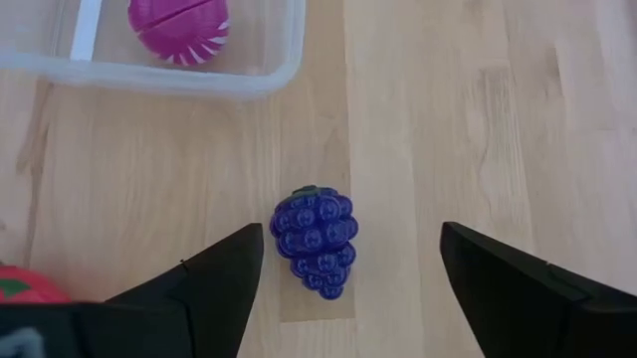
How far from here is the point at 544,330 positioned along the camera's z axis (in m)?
0.06

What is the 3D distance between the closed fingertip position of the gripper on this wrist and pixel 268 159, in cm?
11.7

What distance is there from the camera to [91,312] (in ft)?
0.12

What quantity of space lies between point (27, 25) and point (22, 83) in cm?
3.8

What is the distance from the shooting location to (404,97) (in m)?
0.24

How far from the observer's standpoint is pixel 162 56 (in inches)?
7.43

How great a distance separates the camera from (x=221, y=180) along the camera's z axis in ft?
0.67

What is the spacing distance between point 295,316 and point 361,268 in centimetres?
5.2

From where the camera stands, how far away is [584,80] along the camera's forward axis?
0.898 feet

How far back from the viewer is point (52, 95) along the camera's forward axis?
0.642 ft

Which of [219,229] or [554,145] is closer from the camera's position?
[219,229]

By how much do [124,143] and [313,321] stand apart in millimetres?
161

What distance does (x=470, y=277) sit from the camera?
8.7 cm

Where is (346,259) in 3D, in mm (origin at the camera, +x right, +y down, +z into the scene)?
(15, 42, 173)

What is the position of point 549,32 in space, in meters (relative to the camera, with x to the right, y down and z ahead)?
(0.200, -0.129, 0.277)

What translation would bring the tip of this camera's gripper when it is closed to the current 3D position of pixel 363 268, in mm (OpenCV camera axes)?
(19, 40, 102)

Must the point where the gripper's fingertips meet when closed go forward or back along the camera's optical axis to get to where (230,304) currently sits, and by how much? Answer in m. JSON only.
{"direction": "back", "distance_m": 0.031}

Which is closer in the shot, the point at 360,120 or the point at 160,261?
the point at 160,261

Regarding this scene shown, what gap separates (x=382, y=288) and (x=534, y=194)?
0.14 m

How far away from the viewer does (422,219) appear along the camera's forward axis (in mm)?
225

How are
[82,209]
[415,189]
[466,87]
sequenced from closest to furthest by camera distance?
[82,209] < [415,189] < [466,87]

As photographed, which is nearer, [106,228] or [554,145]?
[106,228]

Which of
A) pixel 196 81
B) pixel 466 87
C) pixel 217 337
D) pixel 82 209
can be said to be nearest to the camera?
pixel 217 337

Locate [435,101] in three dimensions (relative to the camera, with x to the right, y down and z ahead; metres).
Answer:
(0.088, -0.060, 0.244)

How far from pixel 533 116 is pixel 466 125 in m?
0.06

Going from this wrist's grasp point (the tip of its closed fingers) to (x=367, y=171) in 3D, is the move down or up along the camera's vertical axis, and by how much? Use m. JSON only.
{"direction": "up", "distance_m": 0.025}

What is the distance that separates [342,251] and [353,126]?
0.308 ft
